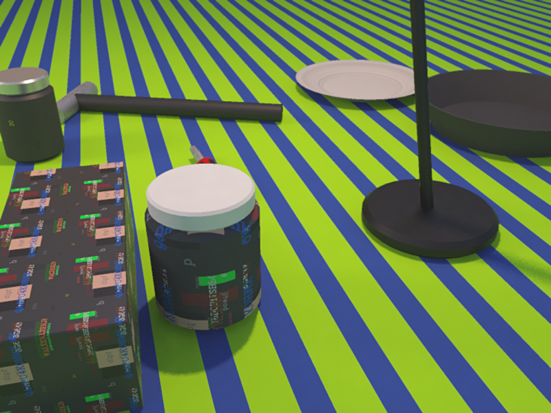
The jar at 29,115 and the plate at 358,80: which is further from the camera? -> plate
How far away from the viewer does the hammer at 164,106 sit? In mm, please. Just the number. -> 772
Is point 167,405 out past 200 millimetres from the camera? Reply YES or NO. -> YES.
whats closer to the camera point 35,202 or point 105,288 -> point 105,288
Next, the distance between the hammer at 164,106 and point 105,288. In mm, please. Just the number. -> 474
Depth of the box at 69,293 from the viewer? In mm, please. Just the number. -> 337
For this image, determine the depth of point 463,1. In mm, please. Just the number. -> 1557
